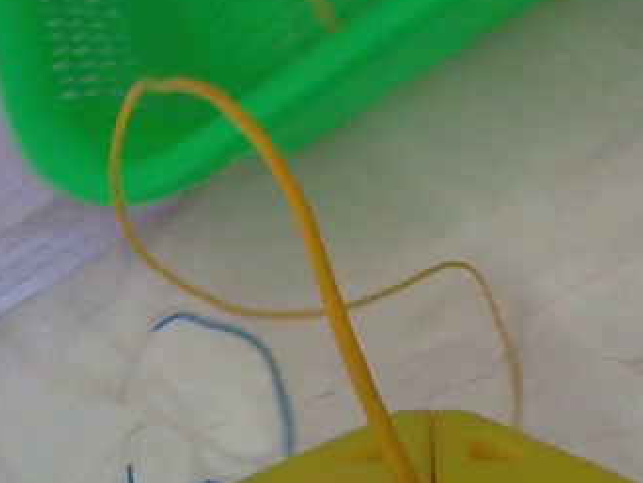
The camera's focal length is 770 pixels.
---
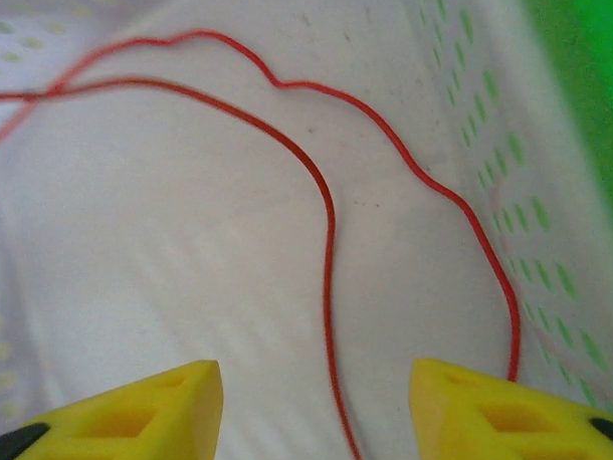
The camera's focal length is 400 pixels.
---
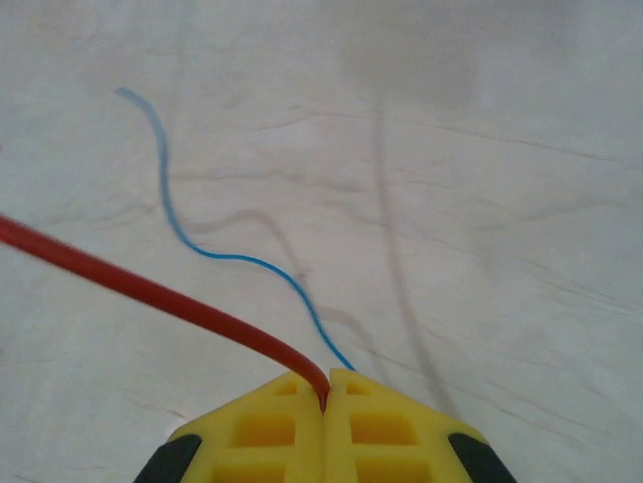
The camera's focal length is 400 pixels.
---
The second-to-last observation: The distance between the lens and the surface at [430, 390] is 3.0 in.
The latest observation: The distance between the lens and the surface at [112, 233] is 7.8 in.
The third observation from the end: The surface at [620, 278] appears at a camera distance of 10.6 in.
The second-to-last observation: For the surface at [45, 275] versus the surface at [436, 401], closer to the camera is the surface at [436, 401].
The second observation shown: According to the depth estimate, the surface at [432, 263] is 5.9 in from the camera.
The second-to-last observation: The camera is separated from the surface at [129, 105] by 7.6 in.
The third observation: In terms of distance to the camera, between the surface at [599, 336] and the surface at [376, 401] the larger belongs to the surface at [599, 336].
